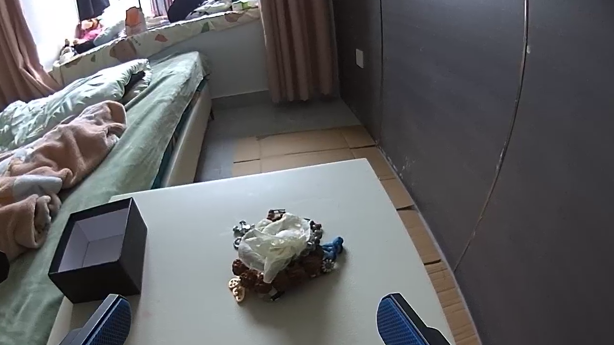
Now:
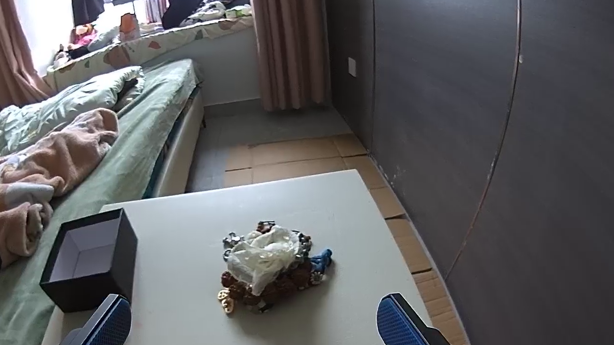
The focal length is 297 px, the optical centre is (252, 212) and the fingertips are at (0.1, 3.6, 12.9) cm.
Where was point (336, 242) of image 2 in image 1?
[347, 230]
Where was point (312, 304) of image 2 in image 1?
[323, 293]
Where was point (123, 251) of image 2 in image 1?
[132, 241]
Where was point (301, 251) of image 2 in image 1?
[312, 238]
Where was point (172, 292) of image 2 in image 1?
[182, 281]
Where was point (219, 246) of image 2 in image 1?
[230, 234]
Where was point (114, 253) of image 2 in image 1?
[123, 242]
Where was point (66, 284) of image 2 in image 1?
[75, 274]
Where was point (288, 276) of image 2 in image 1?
[300, 263]
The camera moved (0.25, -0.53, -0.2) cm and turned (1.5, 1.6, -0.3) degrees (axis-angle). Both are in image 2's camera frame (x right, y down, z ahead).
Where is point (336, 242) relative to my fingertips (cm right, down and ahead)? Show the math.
Match in image 1: (347, 230)
Lens distortion: small
Corrected for the turn = (347, 230) rotated by (-1.5, -1.6, 0.3) degrees = (338, 238)
Disparity in y = 238 − 242 = -4 px, too small to triangulate
Depth ≈ 33.9 cm
Right of the camera ≈ 10.0 cm
Down from the camera ≈ 3.5 cm
Offset = (right, down, depth) − fingertips = (10.0, 3.5, 33.9) − (0.1, 3.6, 12.9) = (9.9, -0.1, 21.0) cm
Would the fingertips close on that exact spot? no
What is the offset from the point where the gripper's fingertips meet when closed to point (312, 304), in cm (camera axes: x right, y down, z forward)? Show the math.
Match in image 1: (323, 293)
Lens distortion: small
Corrected for the turn = (323, 293) rotated by (-1.5, -1.6, 0.3) degrees = (314, 301)
Disparity in y = 301 − 304 = -3 px, too small to triangulate
Depth ≈ 28.3 cm
Right of the camera ≈ 6.0 cm
Down from the camera ≈ 9.3 cm
Offset = (right, down, depth) − fingertips = (6.0, 9.3, 28.3) − (0.1, 3.6, 12.9) = (5.9, 5.7, 15.4) cm
Would the fingertips close on that exact spot? no
